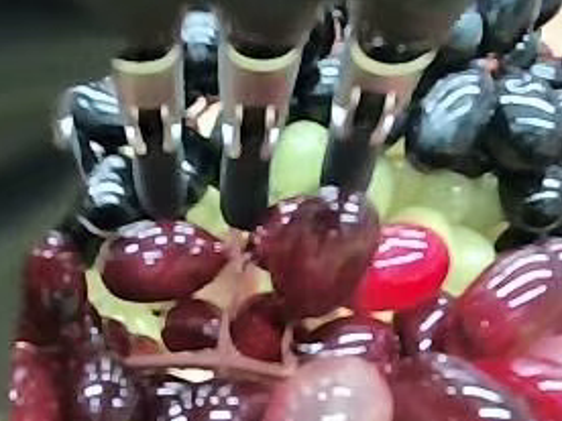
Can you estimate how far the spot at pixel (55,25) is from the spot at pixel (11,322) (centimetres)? 2.8 cm
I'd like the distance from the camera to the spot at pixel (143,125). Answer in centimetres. 16.5 cm
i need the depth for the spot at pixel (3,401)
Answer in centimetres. 6.3 cm
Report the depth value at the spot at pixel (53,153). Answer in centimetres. 5.8 cm
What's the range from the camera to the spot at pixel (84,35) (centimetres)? 5.6 cm
